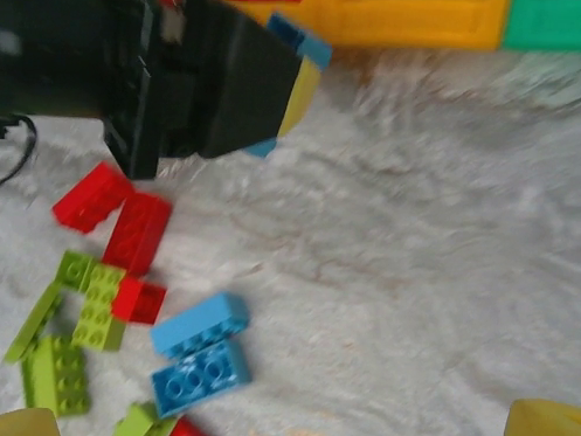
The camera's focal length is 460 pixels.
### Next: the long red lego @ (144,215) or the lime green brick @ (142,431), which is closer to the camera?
lime green brick

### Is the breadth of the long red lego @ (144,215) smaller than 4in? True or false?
True.

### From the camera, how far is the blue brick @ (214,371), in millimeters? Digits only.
313

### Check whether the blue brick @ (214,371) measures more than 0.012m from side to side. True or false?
True.

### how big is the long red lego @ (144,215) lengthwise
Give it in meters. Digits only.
0.061

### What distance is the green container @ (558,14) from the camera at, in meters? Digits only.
0.259

